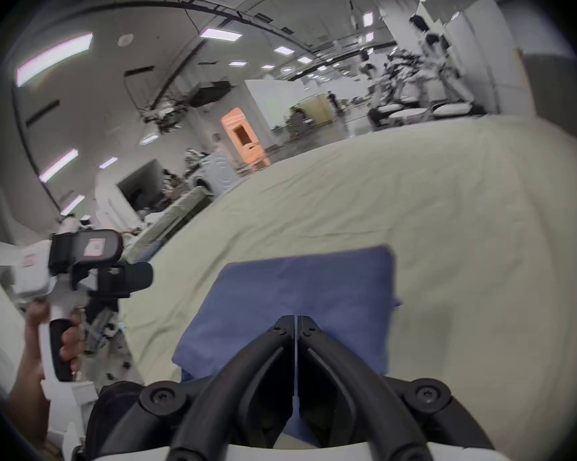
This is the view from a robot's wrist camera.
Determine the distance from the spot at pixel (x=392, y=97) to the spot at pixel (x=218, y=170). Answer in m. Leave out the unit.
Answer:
4.39
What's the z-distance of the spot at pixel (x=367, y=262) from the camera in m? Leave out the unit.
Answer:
0.20
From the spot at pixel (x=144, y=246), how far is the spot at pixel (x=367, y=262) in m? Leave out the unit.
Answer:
1.83
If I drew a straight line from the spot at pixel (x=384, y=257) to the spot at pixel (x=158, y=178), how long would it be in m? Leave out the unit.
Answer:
8.28
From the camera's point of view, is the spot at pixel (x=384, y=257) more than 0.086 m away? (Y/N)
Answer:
Y.
